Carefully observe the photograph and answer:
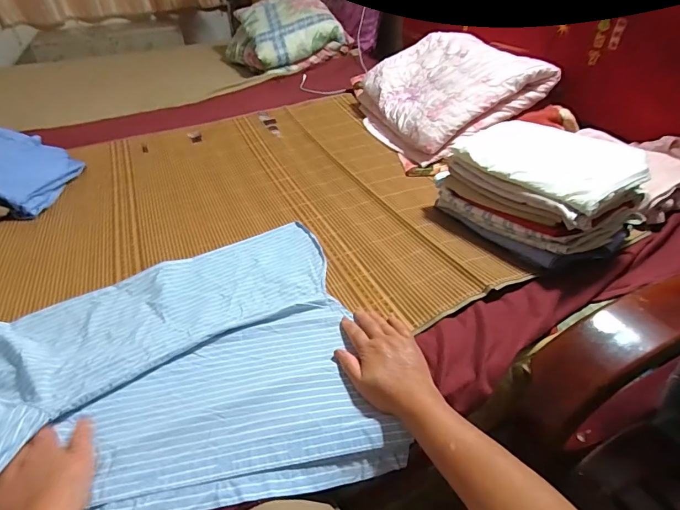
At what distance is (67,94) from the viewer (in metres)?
1.742

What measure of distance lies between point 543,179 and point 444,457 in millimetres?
440

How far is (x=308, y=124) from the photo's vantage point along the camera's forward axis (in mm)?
1184

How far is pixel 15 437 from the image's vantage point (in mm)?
444

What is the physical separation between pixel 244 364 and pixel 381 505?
10.63 inches

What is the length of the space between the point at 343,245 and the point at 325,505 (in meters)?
0.428

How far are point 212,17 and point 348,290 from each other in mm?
2486

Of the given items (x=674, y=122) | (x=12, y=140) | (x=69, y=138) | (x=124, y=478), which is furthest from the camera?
(x=69, y=138)

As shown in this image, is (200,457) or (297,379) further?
(297,379)

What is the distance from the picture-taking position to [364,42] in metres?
1.612

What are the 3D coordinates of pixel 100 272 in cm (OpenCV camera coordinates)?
(-42.0, 3.0, 71.1)

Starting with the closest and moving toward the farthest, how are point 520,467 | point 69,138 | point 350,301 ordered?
point 520,467 → point 350,301 → point 69,138

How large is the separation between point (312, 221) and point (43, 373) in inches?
19.73

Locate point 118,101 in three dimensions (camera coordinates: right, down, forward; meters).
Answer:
(-0.964, -0.668, 1.770)

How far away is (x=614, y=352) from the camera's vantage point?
43.7cm

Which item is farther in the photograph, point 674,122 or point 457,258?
point 674,122

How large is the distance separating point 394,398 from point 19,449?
417 mm

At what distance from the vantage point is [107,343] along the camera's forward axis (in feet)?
1.895

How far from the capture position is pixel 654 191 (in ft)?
2.400

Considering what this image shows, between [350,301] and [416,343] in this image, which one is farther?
[350,301]

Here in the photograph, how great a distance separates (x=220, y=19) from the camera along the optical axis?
8.167ft

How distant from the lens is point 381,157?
3.395 feet

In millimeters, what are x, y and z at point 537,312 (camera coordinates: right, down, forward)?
(284, 83, 582)
